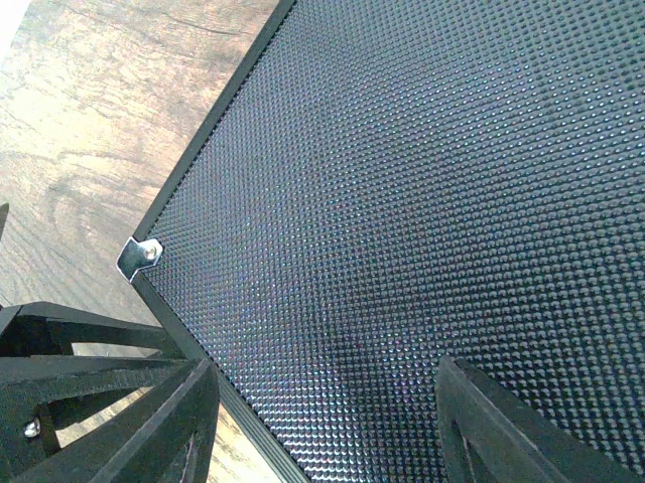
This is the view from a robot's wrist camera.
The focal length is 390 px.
I wonder if point (78,69) is further away from the camera than point (267,118). Yes or no? -> Yes
What distance separates point (267,118) from point (320,435)? -> About 4.2 inches
which is nearer, point (295,265) or point (168,203) -> Point (295,265)
distance from camera to point (414,127)? -> About 4.6 inches
Looking at this photo, would you say point (320,435) is nearer to the camera than point (160,176)? Yes or no? -> Yes
